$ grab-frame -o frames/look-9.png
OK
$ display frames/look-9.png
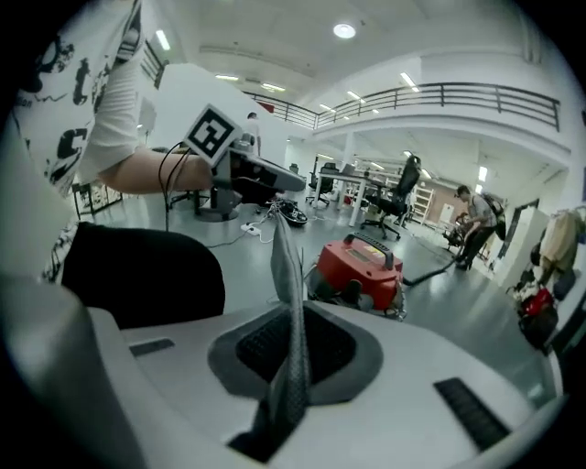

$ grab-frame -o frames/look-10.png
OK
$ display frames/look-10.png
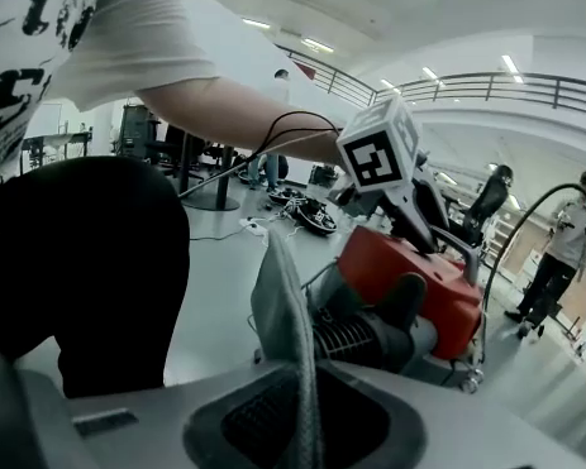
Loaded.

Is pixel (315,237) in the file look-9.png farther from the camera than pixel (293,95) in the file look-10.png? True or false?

false

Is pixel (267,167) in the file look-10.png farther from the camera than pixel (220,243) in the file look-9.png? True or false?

true

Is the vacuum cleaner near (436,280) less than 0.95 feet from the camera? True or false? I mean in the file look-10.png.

true

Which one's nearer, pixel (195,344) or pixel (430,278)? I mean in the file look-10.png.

pixel (430,278)

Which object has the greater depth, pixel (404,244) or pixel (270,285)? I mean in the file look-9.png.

pixel (404,244)

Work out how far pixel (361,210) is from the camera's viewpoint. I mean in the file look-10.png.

0.8 feet

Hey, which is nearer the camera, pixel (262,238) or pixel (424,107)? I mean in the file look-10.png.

pixel (262,238)

